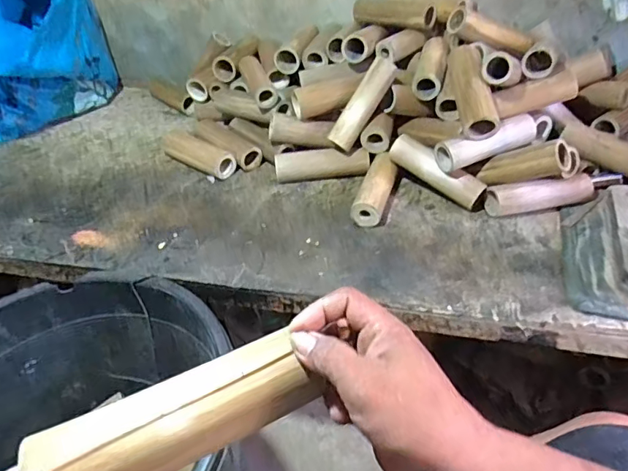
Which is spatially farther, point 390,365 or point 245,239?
point 245,239

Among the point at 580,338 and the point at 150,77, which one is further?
the point at 150,77

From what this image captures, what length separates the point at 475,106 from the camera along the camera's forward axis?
2.588 ft

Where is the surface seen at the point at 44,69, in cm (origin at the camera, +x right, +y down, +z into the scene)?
(-54.6, -33.7, 101.5)

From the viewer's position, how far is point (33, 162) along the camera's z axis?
1.117 meters

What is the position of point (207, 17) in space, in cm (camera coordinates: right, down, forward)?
(-26.4, -54.5, 123.0)

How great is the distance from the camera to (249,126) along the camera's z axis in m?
1.084

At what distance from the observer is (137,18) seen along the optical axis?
128.5cm

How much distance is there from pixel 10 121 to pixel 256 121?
58.9cm

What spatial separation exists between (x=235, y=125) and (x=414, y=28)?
1.415 feet

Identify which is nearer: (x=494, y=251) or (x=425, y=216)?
(x=494, y=251)

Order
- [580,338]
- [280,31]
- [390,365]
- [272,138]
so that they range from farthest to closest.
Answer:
[280,31], [272,138], [580,338], [390,365]

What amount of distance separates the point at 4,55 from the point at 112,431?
936mm

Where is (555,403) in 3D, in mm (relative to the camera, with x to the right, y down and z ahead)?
(490, 340, 1004)

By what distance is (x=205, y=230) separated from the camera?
34.76 inches

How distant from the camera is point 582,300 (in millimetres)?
674

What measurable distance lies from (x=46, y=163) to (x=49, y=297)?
435 millimetres

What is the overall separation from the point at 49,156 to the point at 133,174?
24.0cm

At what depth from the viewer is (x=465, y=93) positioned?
0.812m

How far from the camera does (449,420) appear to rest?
281 millimetres

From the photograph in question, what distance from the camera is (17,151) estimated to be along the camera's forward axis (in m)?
1.153

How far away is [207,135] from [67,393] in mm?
566

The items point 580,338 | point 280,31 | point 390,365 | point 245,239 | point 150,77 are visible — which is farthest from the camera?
point 150,77
